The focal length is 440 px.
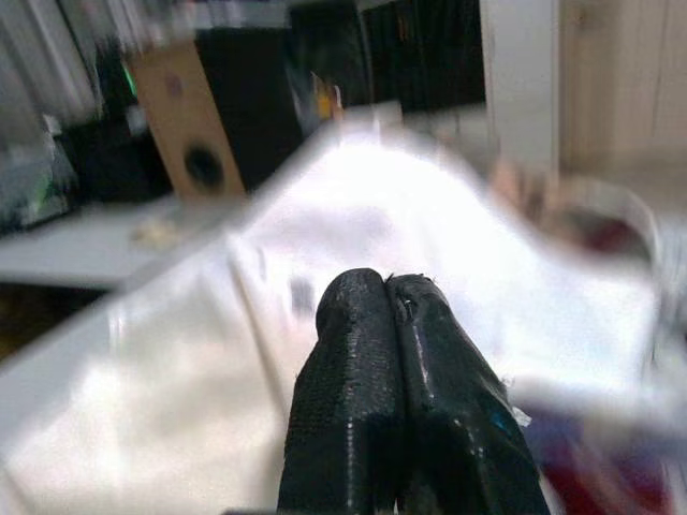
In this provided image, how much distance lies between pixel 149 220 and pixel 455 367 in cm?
93.3

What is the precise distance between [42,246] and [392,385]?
1048 millimetres

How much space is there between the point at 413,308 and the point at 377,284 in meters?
0.01

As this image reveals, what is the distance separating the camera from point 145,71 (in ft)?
2.97

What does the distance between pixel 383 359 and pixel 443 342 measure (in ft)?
0.03

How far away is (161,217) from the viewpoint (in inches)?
35.29

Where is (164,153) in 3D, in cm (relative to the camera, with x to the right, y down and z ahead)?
(-39.9, -22.7, 95.7)

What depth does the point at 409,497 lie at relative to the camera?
0.06 metres

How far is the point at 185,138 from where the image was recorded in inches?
36.35

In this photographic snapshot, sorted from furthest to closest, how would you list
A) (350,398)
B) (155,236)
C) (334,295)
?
1. (155,236)
2. (334,295)
3. (350,398)

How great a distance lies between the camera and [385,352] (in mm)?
66

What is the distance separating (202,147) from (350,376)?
0.94 m

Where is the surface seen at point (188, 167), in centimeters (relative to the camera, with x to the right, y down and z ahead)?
(-34.0, -19.3, 94.0)

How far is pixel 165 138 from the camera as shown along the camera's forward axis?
0.94 m

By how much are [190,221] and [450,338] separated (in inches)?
33.40

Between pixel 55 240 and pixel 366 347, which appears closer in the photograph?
pixel 366 347

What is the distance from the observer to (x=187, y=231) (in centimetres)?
81.9

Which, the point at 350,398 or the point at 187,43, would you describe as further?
the point at 187,43

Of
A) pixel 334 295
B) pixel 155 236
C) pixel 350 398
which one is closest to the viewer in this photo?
pixel 350 398

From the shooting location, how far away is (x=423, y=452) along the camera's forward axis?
6.0 cm

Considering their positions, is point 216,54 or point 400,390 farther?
point 216,54

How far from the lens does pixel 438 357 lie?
6.5cm

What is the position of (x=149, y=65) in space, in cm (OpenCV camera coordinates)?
(-40.5, -39.6, 89.6)
